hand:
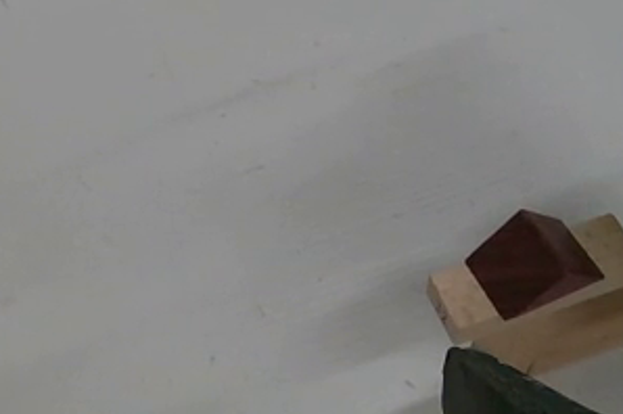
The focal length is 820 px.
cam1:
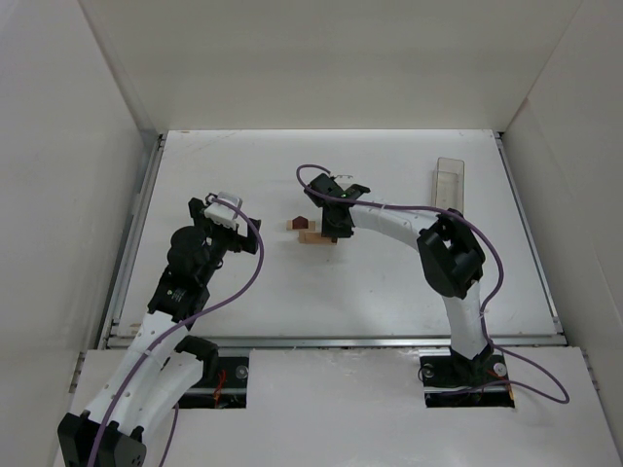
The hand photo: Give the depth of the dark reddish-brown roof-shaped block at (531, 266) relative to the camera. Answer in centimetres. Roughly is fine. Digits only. 29
